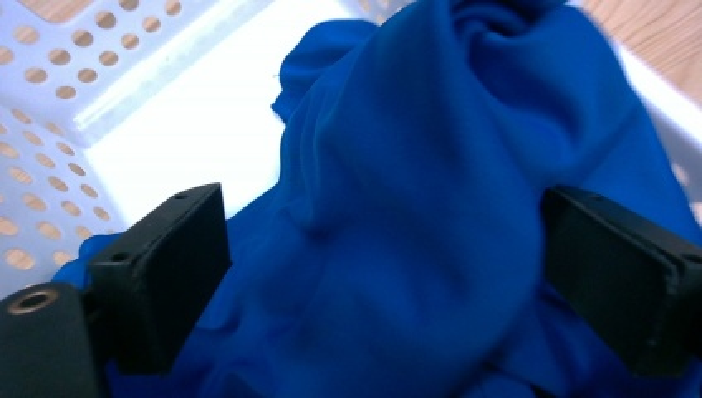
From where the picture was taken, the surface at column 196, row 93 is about 188mm away.
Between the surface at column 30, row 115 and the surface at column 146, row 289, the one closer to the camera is the surface at column 146, row 289.
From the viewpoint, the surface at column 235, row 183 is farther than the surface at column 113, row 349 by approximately 109mm.
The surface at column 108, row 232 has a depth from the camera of 159mm.
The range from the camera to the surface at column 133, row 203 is 179mm.
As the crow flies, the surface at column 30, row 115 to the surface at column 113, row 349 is 167mm.
